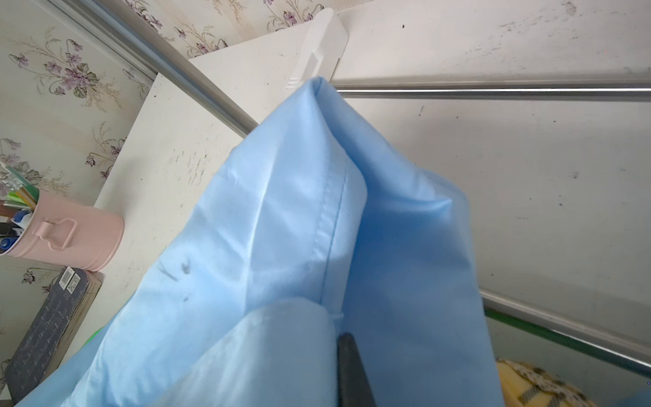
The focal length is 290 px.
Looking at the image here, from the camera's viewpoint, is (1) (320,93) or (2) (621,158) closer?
(1) (320,93)

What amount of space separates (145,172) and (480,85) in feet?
1.780

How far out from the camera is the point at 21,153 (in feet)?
1.802

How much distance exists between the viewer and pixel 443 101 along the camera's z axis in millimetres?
291

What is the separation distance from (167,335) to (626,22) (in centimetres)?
39.3

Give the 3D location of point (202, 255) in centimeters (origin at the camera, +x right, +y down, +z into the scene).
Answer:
(-5.4, 2.1, 13.3)

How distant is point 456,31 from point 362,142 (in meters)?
0.280

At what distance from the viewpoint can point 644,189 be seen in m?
0.193

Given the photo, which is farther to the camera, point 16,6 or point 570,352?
point 16,6

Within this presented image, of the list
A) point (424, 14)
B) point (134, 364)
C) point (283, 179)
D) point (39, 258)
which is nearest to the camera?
point (283, 179)

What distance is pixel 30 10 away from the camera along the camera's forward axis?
1.774 feet

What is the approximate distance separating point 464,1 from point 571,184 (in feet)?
0.768

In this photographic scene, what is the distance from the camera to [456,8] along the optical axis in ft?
1.064

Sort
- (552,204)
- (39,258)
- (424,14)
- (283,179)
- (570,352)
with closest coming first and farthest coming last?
(283,179), (570,352), (552,204), (424,14), (39,258)

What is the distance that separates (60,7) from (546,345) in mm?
875

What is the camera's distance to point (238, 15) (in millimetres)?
531

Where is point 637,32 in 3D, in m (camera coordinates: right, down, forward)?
(0.256, -0.131, 0.226)

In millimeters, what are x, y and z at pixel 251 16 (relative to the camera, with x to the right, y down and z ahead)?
(-135, -323, 524)

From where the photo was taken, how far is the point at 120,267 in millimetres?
467

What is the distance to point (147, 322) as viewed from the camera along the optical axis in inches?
5.67

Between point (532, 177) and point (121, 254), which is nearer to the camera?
point (532, 177)

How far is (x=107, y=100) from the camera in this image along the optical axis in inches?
25.73

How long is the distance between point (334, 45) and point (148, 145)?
1.352ft
